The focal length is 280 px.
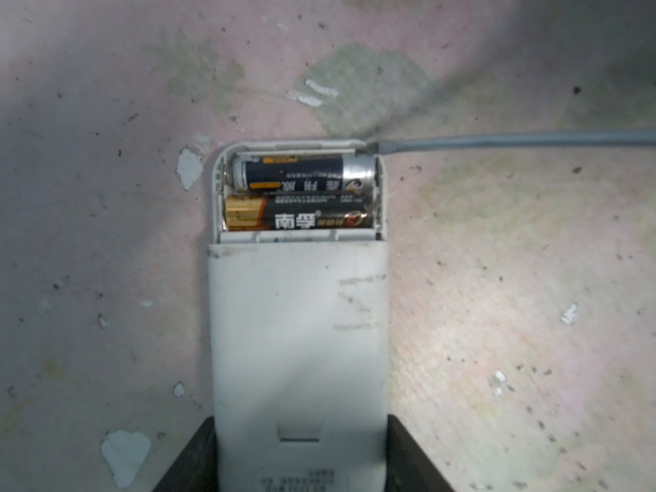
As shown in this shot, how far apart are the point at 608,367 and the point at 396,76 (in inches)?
4.57

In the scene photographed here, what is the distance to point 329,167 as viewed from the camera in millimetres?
91

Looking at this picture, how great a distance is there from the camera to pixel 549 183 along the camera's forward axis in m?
0.102

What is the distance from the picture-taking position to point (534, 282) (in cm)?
10.0

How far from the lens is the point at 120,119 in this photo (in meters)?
0.092

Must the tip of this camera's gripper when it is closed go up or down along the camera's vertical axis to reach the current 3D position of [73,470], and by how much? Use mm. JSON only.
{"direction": "down", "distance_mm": 20}

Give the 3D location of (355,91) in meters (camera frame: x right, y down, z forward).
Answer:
(0.008, -0.048, 0.098)

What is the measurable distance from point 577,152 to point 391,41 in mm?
70

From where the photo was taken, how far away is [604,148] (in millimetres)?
103

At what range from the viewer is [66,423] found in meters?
0.087

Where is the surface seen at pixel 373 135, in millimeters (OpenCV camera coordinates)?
(15, -34, 98)

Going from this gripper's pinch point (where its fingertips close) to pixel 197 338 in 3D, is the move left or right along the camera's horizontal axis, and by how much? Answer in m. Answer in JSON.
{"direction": "left", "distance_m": 0.036}

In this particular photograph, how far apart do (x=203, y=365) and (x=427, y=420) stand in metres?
0.081

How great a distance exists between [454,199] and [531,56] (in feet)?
0.160

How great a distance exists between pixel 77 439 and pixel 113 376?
1.06 inches

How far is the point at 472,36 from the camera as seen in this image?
0.101m

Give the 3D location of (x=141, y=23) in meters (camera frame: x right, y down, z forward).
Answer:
(-0.064, -0.070, 0.094)

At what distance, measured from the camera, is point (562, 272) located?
101mm

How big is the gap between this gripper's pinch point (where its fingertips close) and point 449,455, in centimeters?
5.5

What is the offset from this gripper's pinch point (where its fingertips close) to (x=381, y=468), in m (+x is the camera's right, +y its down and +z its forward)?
(0.027, 0.005, -0.008)

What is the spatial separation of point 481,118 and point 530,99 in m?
0.016

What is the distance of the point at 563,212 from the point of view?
10.2 centimetres
